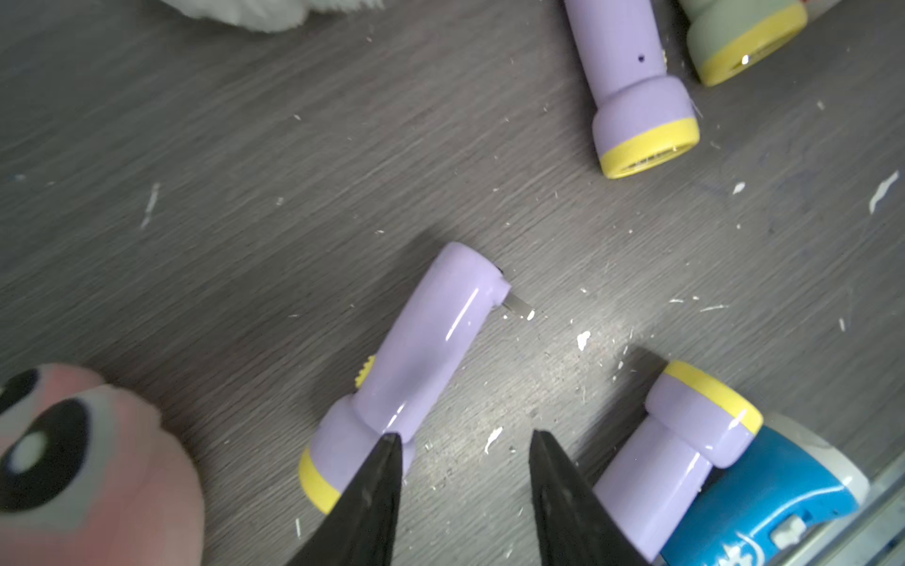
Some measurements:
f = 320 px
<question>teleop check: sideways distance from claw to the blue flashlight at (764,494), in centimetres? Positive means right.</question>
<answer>+15.6</answer>
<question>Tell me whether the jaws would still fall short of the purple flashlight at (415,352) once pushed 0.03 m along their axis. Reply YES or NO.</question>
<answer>YES.</answer>
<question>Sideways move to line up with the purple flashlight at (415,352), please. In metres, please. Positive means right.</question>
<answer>-0.019</answer>
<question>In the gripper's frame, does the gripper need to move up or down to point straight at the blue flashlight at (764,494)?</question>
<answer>down</answer>
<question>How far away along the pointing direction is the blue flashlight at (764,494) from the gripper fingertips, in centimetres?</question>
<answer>3.4</answer>
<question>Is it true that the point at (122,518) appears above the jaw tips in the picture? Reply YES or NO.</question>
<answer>NO.</answer>
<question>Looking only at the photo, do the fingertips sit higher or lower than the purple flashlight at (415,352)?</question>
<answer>Lower.</answer>
